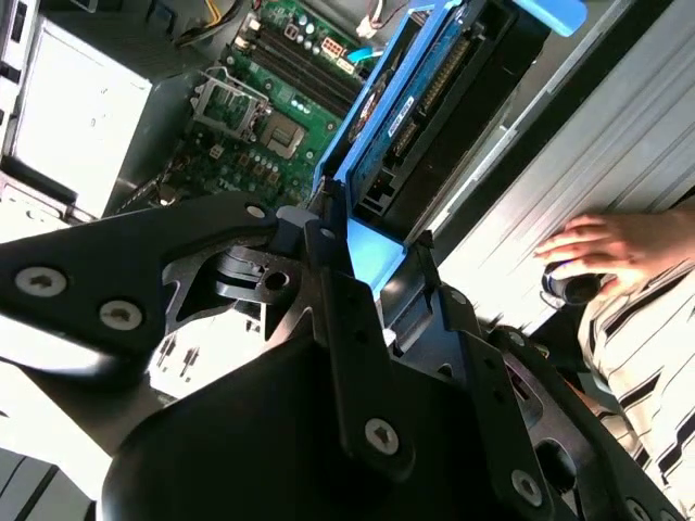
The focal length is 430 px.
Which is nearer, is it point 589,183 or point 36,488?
point 589,183

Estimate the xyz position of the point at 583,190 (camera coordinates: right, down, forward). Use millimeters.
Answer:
(283, -81, 507)

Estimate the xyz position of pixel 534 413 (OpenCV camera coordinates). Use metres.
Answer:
(0.047, 0.038, 0.106)

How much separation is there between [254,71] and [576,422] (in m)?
0.437

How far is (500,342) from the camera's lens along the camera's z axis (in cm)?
11.9

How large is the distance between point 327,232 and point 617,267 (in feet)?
1.598

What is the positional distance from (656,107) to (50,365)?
572 mm

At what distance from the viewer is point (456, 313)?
0.117m

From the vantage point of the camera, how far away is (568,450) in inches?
3.77

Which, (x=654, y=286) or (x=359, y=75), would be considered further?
(x=654, y=286)

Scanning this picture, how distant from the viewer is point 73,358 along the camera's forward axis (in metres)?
0.061

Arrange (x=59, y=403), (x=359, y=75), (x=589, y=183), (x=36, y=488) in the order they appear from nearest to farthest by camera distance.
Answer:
(x=59, y=403), (x=359, y=75), (x=589, y=183), (x=36, y=488)

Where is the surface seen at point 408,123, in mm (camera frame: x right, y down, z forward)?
(20, -44, 138)

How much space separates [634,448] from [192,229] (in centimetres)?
84.9

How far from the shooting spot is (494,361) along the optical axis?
0.314 feet

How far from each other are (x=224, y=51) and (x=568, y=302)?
48.8 centimetres

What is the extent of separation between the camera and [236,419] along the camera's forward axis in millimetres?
63

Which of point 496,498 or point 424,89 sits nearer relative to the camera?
point 496,498

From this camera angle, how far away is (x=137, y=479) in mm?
51

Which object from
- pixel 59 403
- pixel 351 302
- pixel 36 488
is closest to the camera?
pixel 59 403

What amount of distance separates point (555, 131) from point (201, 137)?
35.2 centimetres

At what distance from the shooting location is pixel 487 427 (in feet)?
0.251

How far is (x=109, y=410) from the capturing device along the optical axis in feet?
0.206
